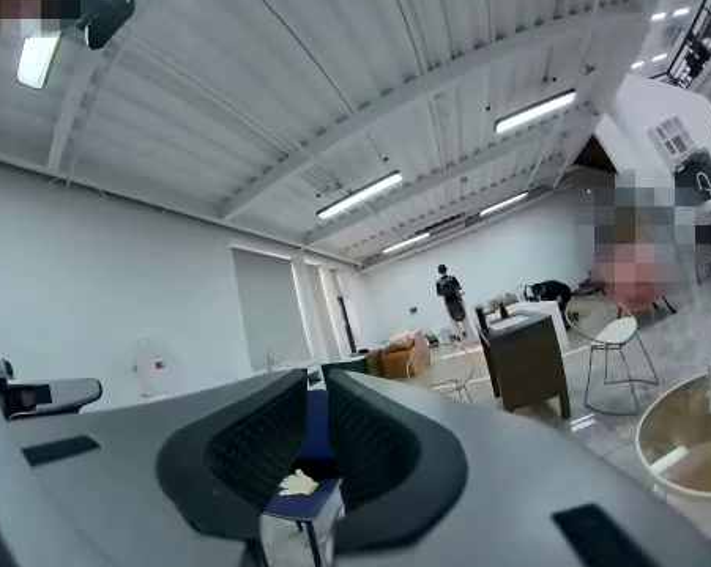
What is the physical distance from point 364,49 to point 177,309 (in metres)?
2.817

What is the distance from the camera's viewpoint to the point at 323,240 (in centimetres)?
418.0

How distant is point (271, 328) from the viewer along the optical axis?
322.1 cm

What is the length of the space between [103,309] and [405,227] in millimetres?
5188

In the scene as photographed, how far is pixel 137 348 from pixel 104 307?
18.50 inches

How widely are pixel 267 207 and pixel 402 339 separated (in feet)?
10.114

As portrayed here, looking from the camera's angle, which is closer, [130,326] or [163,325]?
[130,326]

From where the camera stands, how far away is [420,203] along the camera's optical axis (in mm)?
4416

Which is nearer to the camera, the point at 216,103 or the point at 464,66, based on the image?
the point at 216,103

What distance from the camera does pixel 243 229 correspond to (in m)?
2.923

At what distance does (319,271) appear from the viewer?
485.1 cm

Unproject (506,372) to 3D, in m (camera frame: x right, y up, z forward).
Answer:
(1.035, -0.612, 1.502)

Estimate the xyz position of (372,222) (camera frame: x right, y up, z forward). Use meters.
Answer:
(0.353, 1.170, 4.540)

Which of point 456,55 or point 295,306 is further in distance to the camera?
point 295,306

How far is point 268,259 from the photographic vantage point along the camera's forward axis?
3648 millimetres

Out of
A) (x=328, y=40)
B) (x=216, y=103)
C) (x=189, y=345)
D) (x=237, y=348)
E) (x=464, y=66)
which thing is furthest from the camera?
(x=237, y=348)

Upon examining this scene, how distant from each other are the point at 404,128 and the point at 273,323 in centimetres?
304.1

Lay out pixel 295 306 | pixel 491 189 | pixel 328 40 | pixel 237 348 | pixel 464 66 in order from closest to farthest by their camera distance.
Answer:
1. pixel 328 40
2. pixel 464 66
3. pixel 237 348
4. pixel 295 306
5. pixel 491 189

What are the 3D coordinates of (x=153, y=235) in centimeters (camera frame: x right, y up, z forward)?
(-202.9, 45.3, 185.3)

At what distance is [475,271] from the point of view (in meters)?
5.107

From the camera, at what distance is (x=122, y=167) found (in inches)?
56.31

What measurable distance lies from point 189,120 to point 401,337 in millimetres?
4246

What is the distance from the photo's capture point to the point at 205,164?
1.885 meters
